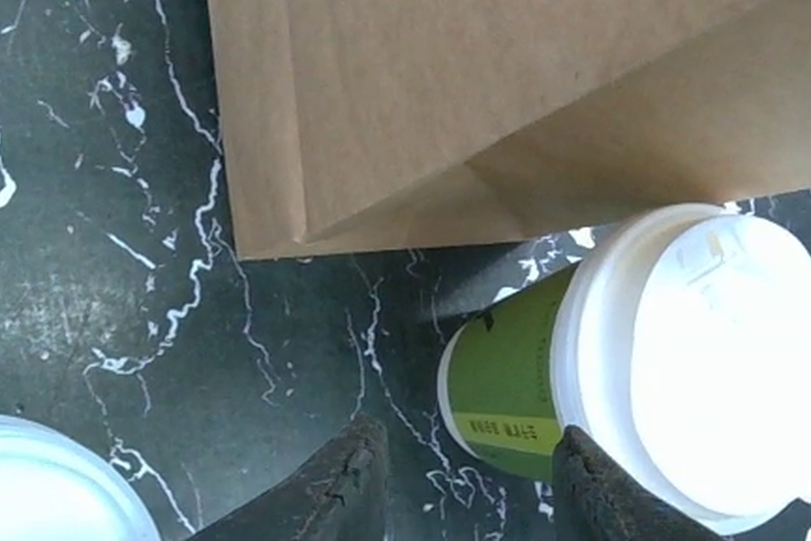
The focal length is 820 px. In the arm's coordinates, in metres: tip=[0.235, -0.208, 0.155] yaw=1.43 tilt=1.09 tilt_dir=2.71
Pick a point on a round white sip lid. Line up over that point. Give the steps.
Round white sip lid: pixel (740, 359)
Going straight down, the gripper lands at: (266, 447)
Error right in the picture ≈ 0.090 m
Error up in the picture ≈ 0.022 m
Picture right, in the arm's axes = (cos(yaw), sin(yaw)) = (cos(1.43), sin(1.43)) = (0.140, 0.990)
Picture up, in the arm's axes = (-sin(yaw), cos(yaw)) = (-0.990, 0.140)
Move = error right × picture right + error up × picture up = 0.090 × (0.140, 0.990) + 0.022 × (-0.990, 0.140) = (-0.009, 0.092) m
New position = tip + move = (0.235, -0.208) + (-0.009, 0.092) = (0.226, -0.116) m
Length of the move = √((-0.009)² + 0.092²) = 0.092 m
Lined up to begin with (within 0.02 m)? 0.092 ≥ 0.02, so no
